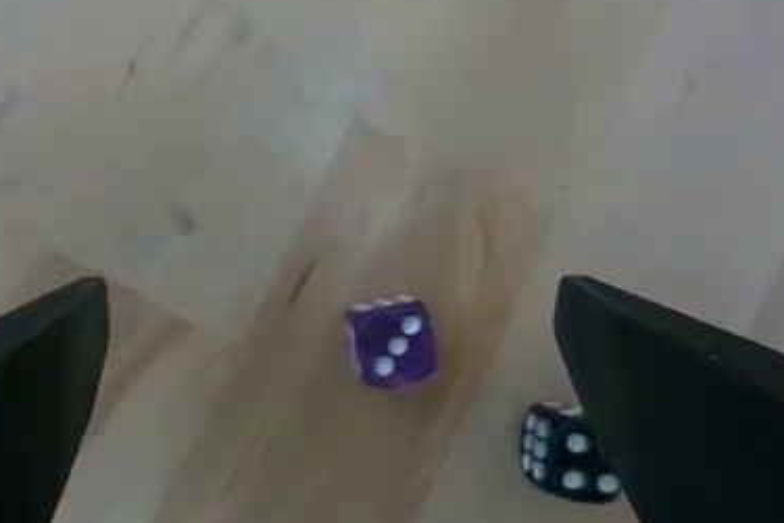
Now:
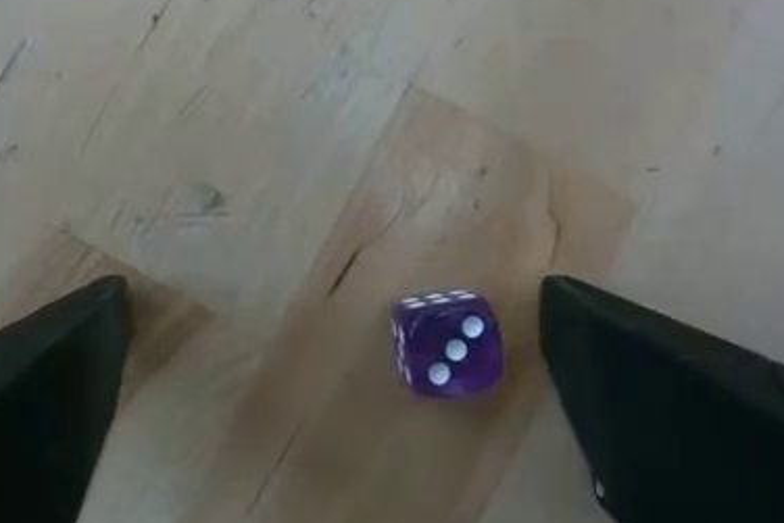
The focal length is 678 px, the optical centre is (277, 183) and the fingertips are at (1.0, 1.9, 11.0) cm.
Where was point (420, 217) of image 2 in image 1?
[366, 233]
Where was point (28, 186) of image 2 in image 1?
[23, 213]
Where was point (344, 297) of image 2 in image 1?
[302, 303]
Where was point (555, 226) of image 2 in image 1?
[484, 238]
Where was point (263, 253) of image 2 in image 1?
[230, 267]
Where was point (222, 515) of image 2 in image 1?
[197, 502]
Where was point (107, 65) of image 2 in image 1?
[90, 106]
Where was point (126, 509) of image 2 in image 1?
[106, 503]
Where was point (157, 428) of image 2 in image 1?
[138, 424]
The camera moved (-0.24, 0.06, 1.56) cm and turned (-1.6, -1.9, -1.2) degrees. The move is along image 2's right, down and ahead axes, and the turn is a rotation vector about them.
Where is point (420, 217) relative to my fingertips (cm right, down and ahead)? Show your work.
Same point in image 1: (366, 233)
Lens distortion: small
Without the rotation = (366, 233) rotated by (1.6, 1.9, 1.2) degrees = (388, 216)
Shift in x = 388 - 420 = -32 px
Pixels from centre = 388 - 277 = 111 px
Depth = (focal length × move right - pixels from centre × move ahead) / shift = (678 × (-0.24) - 111 × 1.56) / (-32) = (-162.72 - 173.16) / (-32) = -335.88 / (-32) = 10.5 cm
Right of the camera = (x - centre x) × depth / focal length = (420 - 277) × 10.5 / 678 = 2.2 cm
Down from the camera = (y - centre y) × depth / focal length = (217 - 183) × 10.5 / 678 = 0.5 cm
Offset = (right, down, depth) - fingertips = (2.2, 0.5, 10.5) - (1.0, 1.9, 11.0) = (1.2, -1.4, -0.5) cm
Between the fingers? maybe
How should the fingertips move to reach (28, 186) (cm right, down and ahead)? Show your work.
Same point in image 1: (23, 213)
Lens distortion: small
Without the rotation = (23, 213) rotated by (1.6, 1.9, 1.2) degrees = (48, 189)
Shift in x = 48 - 28 = 20 px
Pixels from centre = 48 - 277 = -229 px
Depth = (focal length × move right - pixels from centre × move ahead) / shift = (678 × (-0.24) - (-229) × 1.56) / 20 = (-162.72 - (-357.24)) / 20 = 194.52 / 20 = 9.7 cm
Right of the camera = (x - centre x) × depth / focal length = (28 - 277) × 9.7 / 678 = -3.6 cm
Down from the camera = (y - centre y) × depth / focal length = (186 - 183) × 9.7 / 678 = 0.0 cm
Offset = (right, down, depth) - fingertips = (-3.6, 0.0, 9.7) - (1.0, 1.9, 11.0) = (-4.6, -1.9, -1.3) cm
Between the fingers? no
